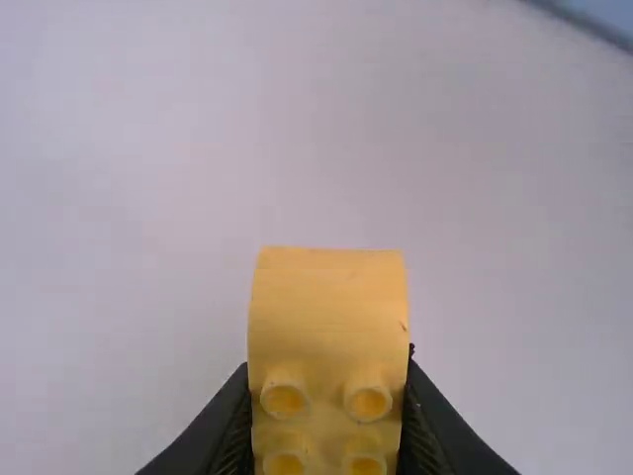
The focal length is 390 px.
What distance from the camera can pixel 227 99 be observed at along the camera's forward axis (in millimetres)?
273

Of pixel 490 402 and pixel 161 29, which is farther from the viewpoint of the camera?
pixel 161 29

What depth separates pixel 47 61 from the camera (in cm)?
26.4

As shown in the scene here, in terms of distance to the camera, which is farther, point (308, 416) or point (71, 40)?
point (71, 40)

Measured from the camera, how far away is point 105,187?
246 mm

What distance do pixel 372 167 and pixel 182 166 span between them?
12.9 cm

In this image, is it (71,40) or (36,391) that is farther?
(71,40)

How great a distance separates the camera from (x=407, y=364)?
0.262 feet

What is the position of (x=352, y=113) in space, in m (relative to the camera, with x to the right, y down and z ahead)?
(0.020, -0.094, 0.283)

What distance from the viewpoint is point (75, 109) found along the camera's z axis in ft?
0.843

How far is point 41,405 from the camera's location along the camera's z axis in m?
0.210

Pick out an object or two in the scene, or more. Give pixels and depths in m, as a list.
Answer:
- curved yellow block (326,316): 0.080 m

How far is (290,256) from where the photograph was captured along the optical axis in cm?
9.1

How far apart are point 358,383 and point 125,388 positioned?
192mm

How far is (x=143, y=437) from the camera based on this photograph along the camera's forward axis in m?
0.212

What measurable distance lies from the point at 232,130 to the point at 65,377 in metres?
0.182

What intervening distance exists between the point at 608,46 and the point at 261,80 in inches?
11.93

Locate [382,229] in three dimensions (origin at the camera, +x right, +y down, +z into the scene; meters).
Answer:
(0.039, -0.008, 0.262)
